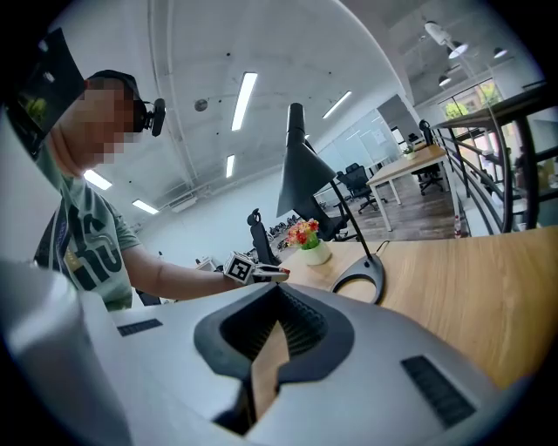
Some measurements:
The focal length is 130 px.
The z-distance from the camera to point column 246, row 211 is 5.4m.
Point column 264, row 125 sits 3.8m from the camera.
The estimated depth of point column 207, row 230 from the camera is 4.7m.
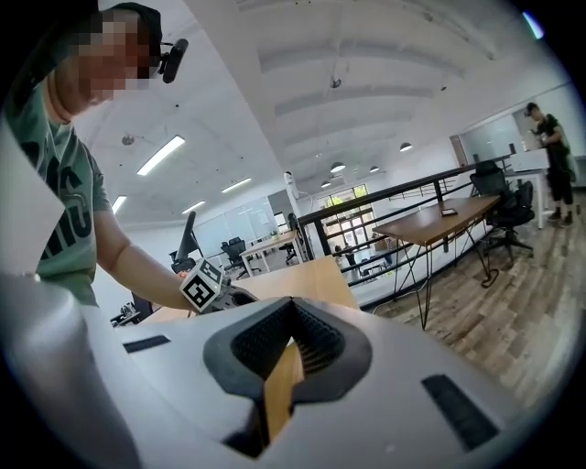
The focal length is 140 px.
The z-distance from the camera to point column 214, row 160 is 3.8m.
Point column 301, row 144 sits 4.4m from the camera.
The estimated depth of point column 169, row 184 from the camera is 3.7m.
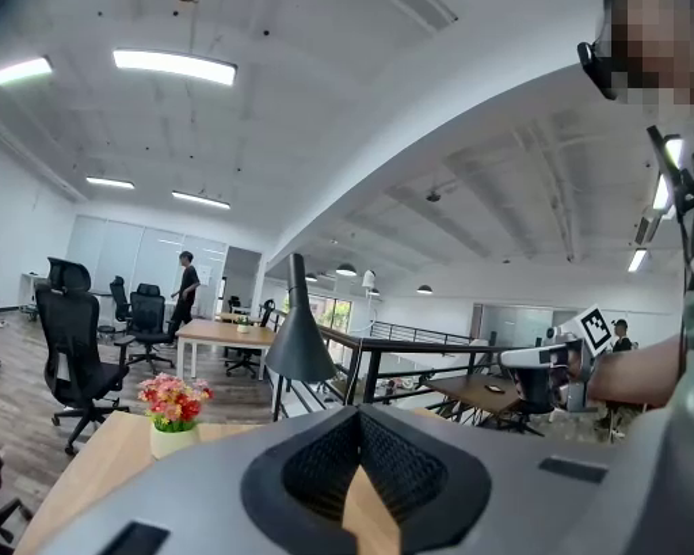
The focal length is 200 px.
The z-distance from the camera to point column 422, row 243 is 5.8m.
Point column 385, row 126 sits 1.5m from the camera.
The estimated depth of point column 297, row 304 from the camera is 0.4m.
